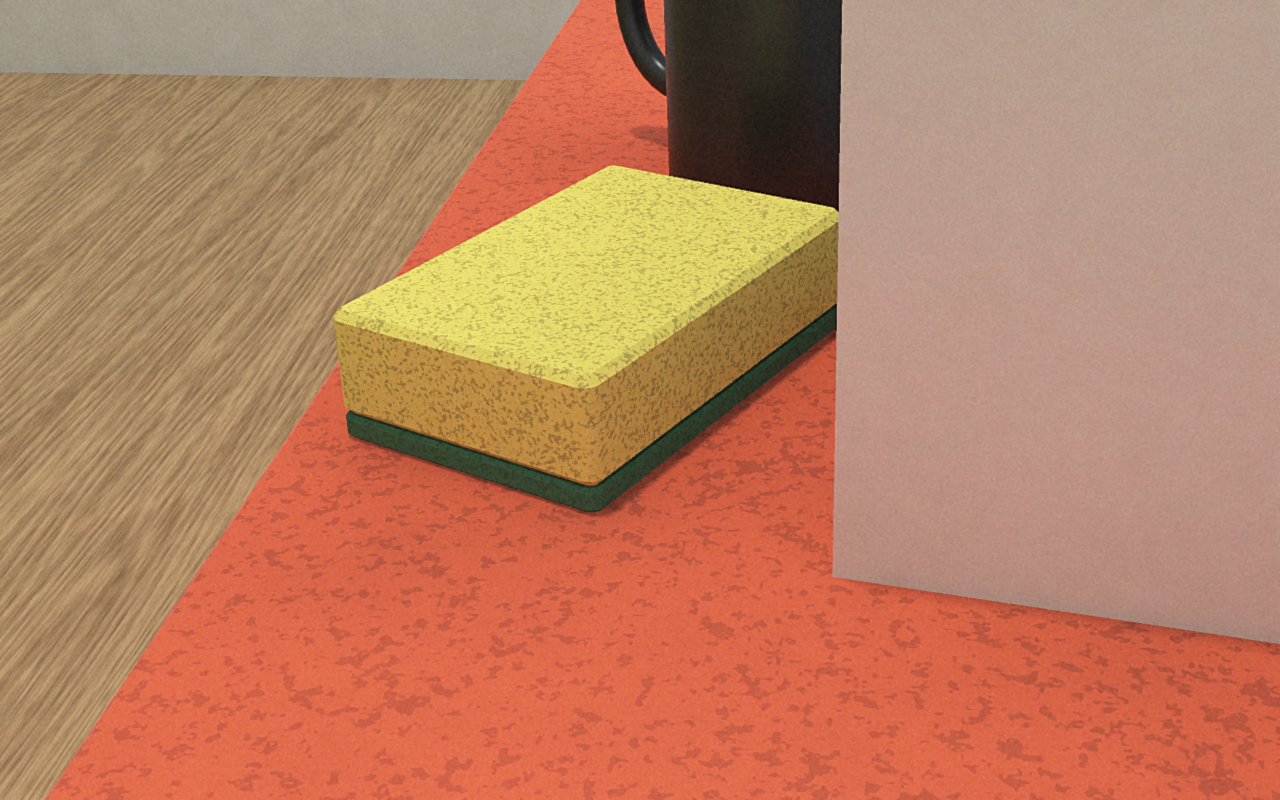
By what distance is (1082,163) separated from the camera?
0.287m

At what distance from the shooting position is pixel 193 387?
2.009m

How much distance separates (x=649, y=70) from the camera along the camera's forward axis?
1.851 ft

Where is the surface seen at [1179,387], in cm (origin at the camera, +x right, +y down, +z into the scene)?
(9.4, -0.2, 29.9)

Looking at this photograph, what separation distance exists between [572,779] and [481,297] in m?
0.135

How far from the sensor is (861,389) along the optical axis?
0.320m

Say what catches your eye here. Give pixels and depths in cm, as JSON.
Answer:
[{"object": "sponge", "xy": [589, 332], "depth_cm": 37.0}]

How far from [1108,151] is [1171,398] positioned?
0.152 feet

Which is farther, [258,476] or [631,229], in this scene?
[258,476]

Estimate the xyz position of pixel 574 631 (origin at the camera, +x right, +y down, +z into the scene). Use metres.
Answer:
(-0.012, 0.044, 0.327)

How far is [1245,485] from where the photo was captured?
30.4 cm

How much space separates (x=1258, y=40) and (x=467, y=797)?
17.6 cm

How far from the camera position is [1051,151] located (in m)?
0.288

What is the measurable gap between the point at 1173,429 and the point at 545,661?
4.75 inches

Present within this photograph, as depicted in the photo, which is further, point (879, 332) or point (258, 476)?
point (258, 476)

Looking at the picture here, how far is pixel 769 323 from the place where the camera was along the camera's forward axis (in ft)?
1.343

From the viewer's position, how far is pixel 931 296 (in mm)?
307

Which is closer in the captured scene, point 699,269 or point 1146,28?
point 1146,28
